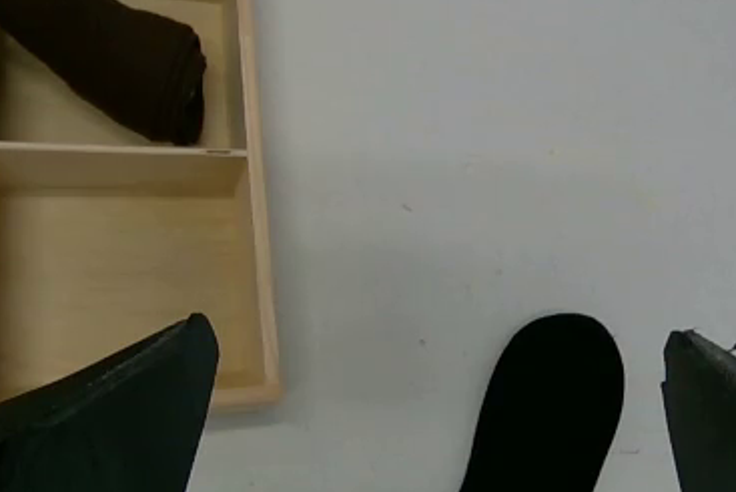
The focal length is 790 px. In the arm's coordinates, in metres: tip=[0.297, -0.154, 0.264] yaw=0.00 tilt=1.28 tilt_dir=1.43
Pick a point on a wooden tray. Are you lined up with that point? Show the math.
Wooden tray: at (15, 243)
Spot straight below the gripper: (228, 463)
Offset right in the image ≈ -0.106 m
Offset up in the image ≈ 0.090 m
Image right, in the arm's axes = (cos(yaw), sin(yaw)) = (cos(0.00), sin(0.00)) = (1.000, 0.000)
Image up, in the arm's axes = (-sin(yaw), cos(yaw)) = (0.000, 1.000)
Move = offset right × image right + offset up × image up = -0.106 × (1.000, 0.000) + 0.090 × (0.000, 1.000) = (-0.106, 0.090) m
Target = tip + move = (0.297, -0.154) + (-0.106, 0.090) = (0.191, -0.064) m
Length of the move = √((-0.106)² + 0.090²) = 0.139 m
Lined up (within 0.02 m)? 0.139 ≥ 0.02, so no
